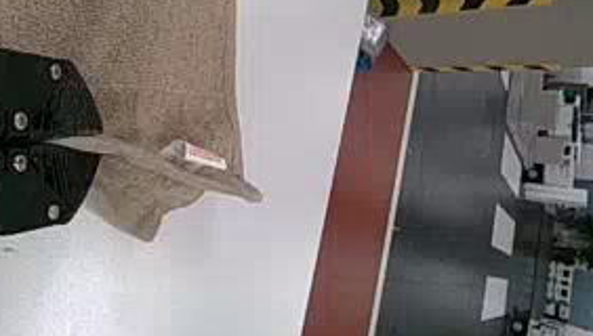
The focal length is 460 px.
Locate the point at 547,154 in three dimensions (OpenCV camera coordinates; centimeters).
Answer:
(408.5, -24.2, 786.6)

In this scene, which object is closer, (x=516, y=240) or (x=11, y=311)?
(x=11, y=311)

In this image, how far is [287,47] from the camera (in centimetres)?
34.5

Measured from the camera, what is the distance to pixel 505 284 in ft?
24.316

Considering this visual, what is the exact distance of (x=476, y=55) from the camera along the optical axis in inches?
100.32

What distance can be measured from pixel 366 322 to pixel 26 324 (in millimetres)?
2936

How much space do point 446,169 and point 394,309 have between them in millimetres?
1368

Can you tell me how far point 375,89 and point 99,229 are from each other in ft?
8.341

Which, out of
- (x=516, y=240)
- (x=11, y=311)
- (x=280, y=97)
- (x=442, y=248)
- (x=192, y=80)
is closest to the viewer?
(x=11, y=311)

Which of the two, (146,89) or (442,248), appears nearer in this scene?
(146,89)

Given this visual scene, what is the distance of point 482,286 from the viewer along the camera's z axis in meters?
5.872

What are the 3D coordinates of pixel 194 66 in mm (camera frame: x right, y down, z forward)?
(-60, -59, 258)

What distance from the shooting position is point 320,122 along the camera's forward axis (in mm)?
397

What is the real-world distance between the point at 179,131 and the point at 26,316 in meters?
0.118

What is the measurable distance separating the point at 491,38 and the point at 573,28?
0.341 meters

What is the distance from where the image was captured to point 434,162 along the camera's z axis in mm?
3766

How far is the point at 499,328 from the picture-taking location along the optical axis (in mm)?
7256

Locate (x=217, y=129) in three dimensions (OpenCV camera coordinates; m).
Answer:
(-0.049, -0.024, 0.278)

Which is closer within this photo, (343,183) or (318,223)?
(318,223)

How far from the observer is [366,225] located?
280.1 cm

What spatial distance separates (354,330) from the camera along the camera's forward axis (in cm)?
279.8

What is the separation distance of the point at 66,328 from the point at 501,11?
2251 millimetres

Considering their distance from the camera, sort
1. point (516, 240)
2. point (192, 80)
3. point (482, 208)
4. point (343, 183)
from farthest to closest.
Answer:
point (516, 240) > point (482, 208) > point (343, 183) > point (192, 80)
